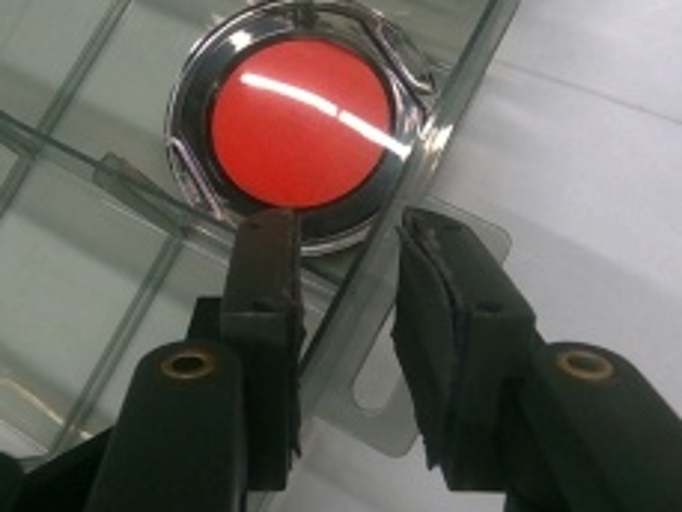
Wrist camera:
Of point [171, 427] and point [180, 168], the one sitting further away is point [180, 168].
Checking point [272, 269] against point [323, 135], the one with less depth is point [272, 269].
Measured from the camera, the red disc @ [302, 123] is 0.14 m away.
From the lens, point [99, 129] is about 0.16 m away.
